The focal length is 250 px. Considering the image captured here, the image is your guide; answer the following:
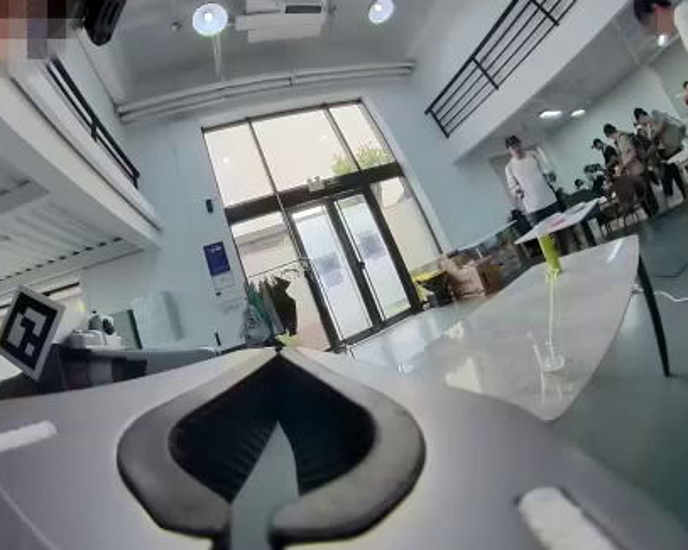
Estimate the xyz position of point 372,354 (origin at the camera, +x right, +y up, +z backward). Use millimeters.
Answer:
(378, -1008, -3335)

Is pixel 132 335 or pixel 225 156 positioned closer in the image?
pixel 132 335

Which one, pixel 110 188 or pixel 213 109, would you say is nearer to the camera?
pixel 110 188

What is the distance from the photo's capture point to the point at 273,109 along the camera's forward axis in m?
3.98

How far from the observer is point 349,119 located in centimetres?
471.5

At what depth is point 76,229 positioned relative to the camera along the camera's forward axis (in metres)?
1.91

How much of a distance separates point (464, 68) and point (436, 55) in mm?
822

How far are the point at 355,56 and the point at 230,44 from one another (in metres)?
2.81

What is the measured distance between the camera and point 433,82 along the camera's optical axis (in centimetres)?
456.6

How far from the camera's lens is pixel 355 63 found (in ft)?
14.55

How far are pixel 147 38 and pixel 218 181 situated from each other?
2.78 meters

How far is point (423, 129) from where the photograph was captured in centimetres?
491.7

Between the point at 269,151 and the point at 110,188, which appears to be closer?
the point at 110,188

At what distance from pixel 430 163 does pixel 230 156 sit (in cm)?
382.4

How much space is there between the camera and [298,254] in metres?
3.90

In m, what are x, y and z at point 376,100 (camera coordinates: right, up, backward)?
(0.837, 3.569, -4.662)

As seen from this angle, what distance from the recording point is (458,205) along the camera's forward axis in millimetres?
4852

